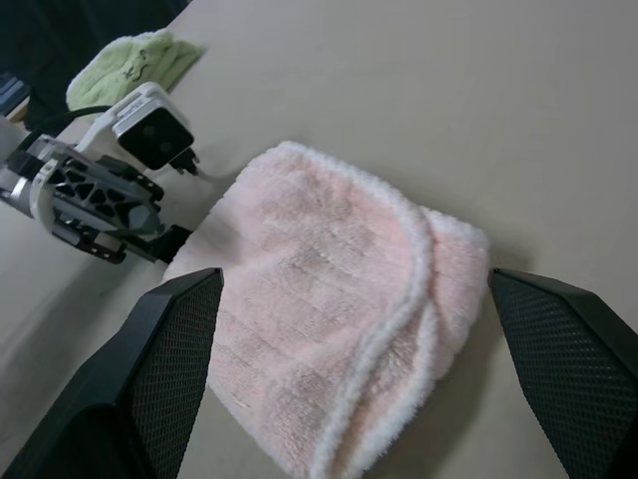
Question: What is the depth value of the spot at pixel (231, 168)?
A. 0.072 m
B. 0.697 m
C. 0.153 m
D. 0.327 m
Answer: D

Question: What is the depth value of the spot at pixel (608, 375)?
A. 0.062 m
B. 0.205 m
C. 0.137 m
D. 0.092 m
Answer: A

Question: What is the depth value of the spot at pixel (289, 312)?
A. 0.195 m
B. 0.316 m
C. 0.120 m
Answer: A

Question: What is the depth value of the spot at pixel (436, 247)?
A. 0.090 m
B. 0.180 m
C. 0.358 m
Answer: B

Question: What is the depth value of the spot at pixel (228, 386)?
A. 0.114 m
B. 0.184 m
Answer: B

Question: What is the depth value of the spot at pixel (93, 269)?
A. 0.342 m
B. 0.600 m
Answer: A

